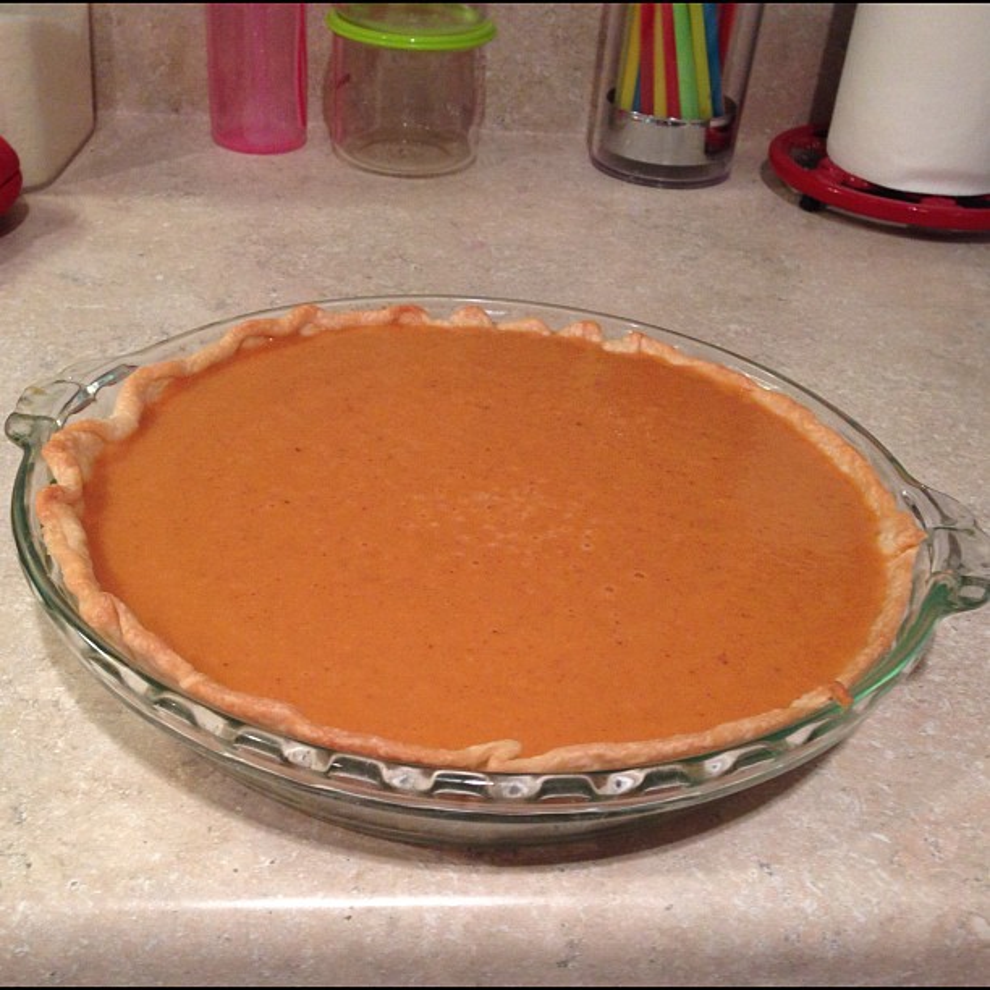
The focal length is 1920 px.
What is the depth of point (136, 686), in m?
0.452
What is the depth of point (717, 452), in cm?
57.7
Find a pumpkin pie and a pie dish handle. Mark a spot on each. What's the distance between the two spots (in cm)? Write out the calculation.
Pumpkin pie: pixel (478, 537), depth ≈ 52.2 cm
Pie dish handle: pixel (953, 549), depth ≈ 51.4 cm
Difference in the image plane ≈ 12.7 cm
Depth difference = 52.2 - 51.4 = 0.8 cm
Straight-line distance = sqrt(difference in the image plane^2 + depth difference^2) = sqrt(12.7^2 + 0.8^2) = 12.7 cm
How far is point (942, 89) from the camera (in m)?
0.775
